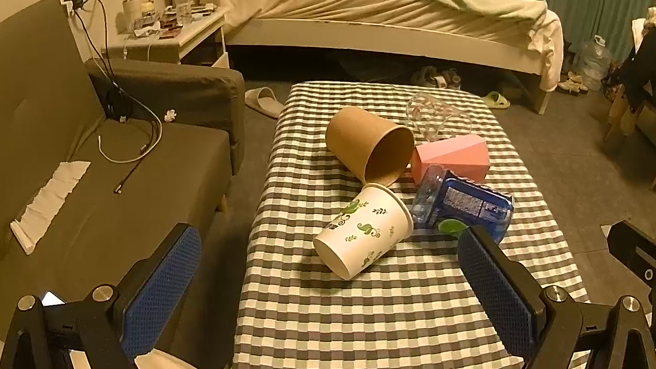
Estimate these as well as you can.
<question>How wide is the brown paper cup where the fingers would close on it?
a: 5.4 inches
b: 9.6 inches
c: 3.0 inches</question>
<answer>c</answer>
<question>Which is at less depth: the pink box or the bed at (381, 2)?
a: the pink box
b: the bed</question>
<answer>a</answer>
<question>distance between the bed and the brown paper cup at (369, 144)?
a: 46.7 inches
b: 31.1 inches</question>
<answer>a</answer>
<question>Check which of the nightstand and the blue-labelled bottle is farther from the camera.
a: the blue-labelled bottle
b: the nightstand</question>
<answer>b</answer>
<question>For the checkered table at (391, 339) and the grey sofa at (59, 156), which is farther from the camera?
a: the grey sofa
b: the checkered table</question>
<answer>a</answer>
